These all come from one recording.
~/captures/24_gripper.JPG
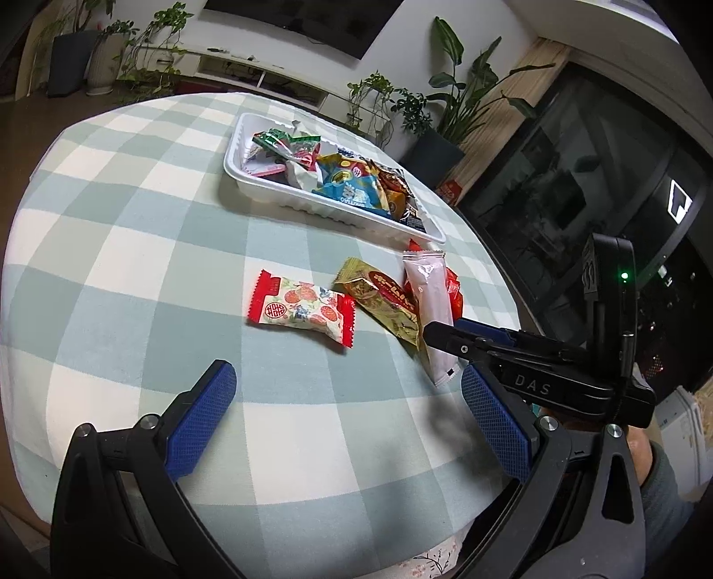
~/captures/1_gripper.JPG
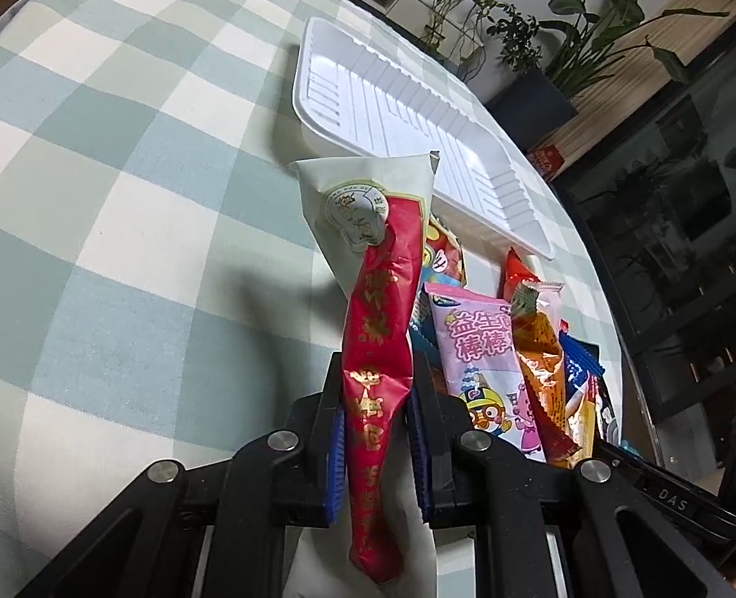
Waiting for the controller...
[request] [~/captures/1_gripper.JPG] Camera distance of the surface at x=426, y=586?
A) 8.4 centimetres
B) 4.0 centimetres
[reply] A
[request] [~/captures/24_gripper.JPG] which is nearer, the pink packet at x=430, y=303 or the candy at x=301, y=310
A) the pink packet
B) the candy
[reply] B
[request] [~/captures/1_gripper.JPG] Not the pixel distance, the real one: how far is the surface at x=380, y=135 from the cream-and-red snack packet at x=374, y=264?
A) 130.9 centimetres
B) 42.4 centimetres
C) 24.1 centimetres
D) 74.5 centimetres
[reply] C
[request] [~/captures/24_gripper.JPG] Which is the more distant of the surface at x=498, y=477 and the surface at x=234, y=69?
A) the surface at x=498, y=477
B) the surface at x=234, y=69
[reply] B
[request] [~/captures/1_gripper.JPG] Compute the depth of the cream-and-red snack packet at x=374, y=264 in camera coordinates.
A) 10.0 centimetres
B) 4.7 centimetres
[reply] A
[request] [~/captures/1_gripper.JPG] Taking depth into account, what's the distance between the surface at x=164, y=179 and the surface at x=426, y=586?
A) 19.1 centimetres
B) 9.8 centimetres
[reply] A
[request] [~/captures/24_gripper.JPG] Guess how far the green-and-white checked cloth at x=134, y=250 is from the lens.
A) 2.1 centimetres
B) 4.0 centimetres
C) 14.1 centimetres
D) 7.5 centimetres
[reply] C
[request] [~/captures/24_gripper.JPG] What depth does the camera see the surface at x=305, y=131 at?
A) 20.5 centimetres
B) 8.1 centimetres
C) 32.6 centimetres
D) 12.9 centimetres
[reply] C
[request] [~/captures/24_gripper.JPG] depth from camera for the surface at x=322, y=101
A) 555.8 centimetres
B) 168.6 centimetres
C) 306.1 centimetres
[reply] B
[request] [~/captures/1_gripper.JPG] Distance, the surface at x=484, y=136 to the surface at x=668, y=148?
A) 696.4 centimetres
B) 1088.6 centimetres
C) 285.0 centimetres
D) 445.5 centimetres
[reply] C
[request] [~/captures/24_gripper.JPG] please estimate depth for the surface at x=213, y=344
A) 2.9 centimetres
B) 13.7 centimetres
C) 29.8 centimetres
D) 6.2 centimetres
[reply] B
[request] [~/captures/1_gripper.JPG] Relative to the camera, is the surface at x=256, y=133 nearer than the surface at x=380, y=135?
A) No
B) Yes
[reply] B
